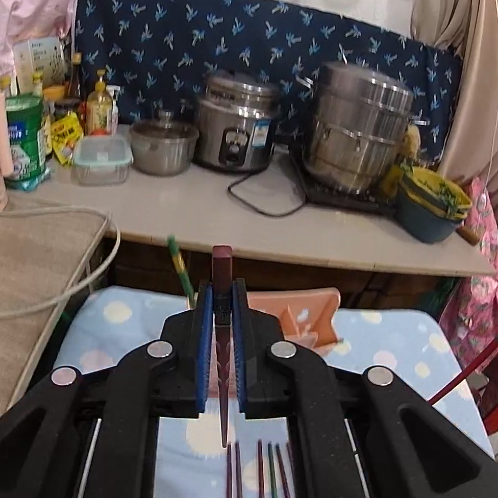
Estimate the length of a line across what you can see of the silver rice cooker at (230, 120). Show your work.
Physical size ≈ 22.2 cm
Endpoints: (195, 114), (275, 129)
Apparent size = √((275 − 195)² + (129 − 114)²) = 81 px
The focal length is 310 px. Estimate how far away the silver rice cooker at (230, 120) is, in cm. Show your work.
Depth = focal length × physical size / apparent size = 310 × 22.2 / 81 = 85.0 cm
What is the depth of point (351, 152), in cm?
72.2
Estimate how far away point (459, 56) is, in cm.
86.1
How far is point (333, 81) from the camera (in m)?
0.699
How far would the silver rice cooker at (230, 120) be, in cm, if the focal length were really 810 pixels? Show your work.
Depth = focal length × physical size / apparent size = 810 × 22.2 / 81 = 222.0 cm
